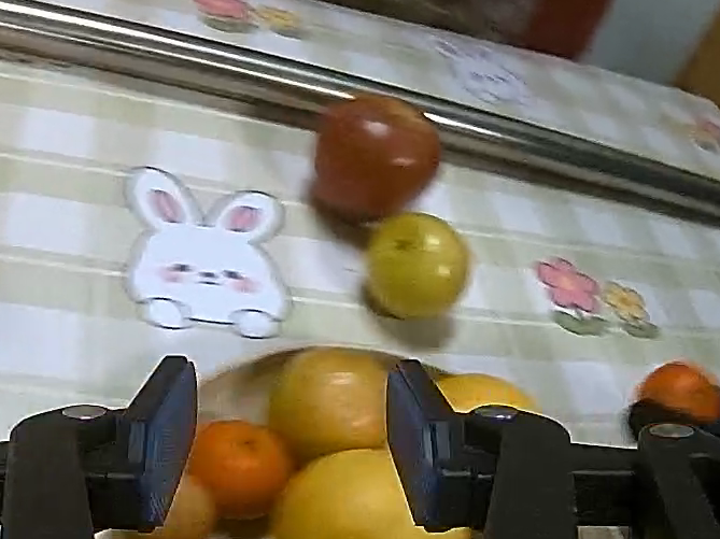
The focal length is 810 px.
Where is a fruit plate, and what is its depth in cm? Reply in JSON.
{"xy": [238, 394], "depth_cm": 27.9}
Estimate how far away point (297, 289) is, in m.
0.358
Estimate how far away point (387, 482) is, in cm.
22.7
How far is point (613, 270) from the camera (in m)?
0.453
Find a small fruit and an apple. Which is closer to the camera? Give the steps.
Small fruit: pixel (244, 467), depth ≈ 24.6 cm
Apple: pixel (376, 152), depth ≈ 37.5 cm
Comparison: 24.6 < 37.5
Closer to the camera: small fruit
